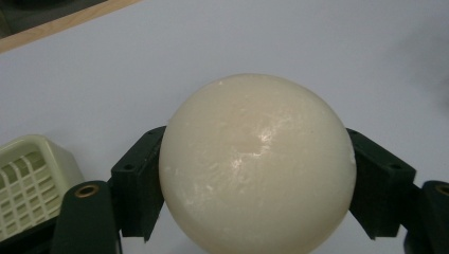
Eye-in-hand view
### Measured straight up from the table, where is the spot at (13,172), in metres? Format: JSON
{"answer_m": 0.016}

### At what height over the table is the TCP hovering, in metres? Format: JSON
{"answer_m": 0.090}

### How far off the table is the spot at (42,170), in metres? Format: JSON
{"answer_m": 0.016}

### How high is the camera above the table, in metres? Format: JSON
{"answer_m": 0.191}

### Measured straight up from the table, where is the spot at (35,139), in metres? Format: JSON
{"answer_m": 0.033}

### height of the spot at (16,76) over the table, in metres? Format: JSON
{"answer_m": 0.000}

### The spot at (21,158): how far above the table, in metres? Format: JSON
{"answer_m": 0.021}

